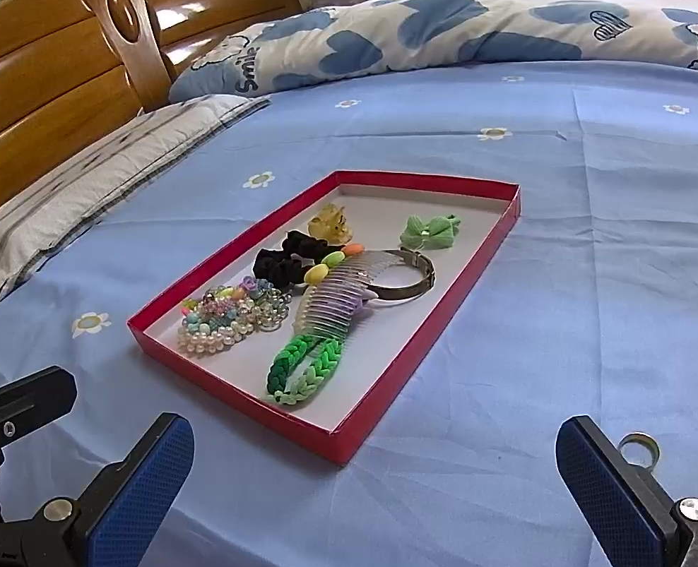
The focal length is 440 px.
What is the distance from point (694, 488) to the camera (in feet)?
0.45

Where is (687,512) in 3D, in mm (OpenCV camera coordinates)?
(63, 44, 55)

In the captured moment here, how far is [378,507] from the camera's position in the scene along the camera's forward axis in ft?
0.60

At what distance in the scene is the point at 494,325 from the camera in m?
0.27

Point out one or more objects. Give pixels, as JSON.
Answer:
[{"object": "small ring", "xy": [639, 451]}, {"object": "red tray", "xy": [251, 390]}]

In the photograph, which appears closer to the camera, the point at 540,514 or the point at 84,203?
the point at 540,514

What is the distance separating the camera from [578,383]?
213 millimetres

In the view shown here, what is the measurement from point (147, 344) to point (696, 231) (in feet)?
1.52

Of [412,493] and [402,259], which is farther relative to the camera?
[402,259]

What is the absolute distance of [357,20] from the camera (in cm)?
91.4

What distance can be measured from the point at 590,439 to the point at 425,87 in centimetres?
80.9

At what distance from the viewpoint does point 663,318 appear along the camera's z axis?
0.765ft

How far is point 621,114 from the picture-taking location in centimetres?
51.6

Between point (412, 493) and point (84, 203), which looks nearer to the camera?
point (412, 493)

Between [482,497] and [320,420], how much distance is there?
9.8cm

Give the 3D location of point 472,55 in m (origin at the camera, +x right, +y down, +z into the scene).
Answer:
(0.266, -0.506, 0.842)

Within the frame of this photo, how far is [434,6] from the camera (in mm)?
854

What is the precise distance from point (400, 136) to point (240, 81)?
61.1cm
